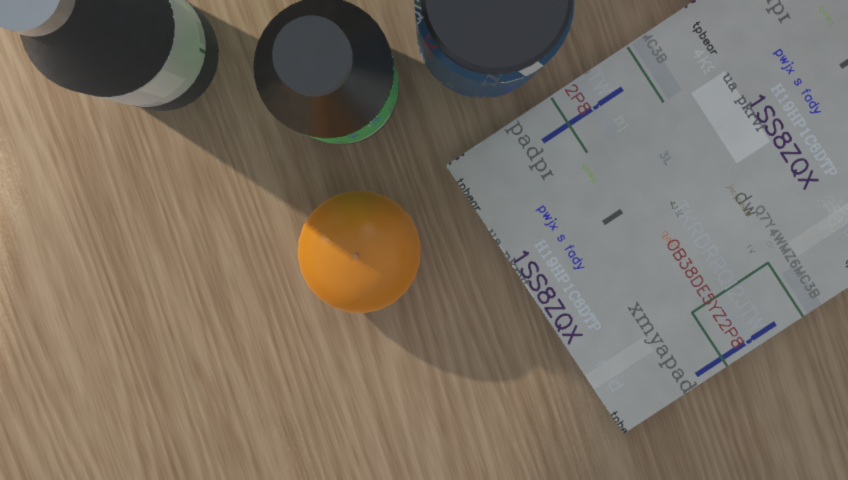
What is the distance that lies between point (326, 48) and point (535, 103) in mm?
201

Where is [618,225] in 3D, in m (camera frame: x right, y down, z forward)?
(0.101, -0.007, 0.651)

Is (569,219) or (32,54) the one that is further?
(569,219)

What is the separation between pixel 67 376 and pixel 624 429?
0.965ft

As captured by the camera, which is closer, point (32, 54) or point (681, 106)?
point (32, 54)

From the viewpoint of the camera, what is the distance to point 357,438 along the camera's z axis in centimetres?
66.7

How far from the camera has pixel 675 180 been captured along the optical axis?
0.65 m

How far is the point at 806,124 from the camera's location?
648 mm

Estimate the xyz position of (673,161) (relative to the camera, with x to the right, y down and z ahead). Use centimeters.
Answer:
(12.9, -4.0, 64.9)

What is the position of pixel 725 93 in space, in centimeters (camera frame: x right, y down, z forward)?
(15.5, -7.5, 64.7)

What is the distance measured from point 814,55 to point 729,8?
5.0cm

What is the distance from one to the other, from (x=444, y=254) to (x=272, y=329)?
0.10m

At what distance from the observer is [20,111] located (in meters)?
0.66

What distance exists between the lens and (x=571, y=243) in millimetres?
651

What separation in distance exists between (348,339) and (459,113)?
132 millimetres

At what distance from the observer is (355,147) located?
0.66m

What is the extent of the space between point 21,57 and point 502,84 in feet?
0.87

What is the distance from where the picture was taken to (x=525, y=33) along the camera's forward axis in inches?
20.64

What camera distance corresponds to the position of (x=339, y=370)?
2.181 ft

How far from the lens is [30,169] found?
660mm

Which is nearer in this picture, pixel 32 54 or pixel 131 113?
pixel 32 54
